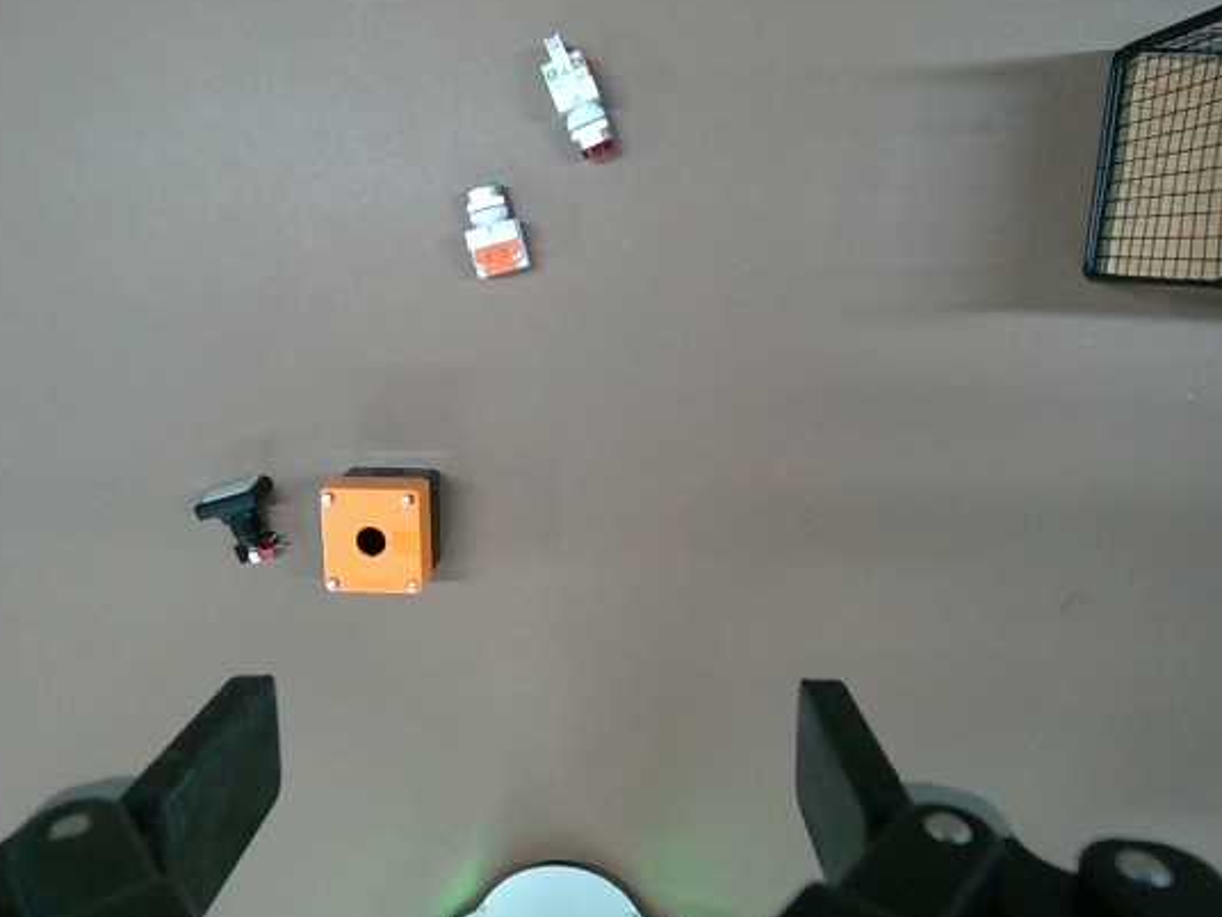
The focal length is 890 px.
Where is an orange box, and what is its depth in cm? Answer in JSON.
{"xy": [381, 512], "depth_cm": 62.4}
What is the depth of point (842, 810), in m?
0.122
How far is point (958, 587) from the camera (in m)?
0.673
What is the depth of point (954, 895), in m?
0.092
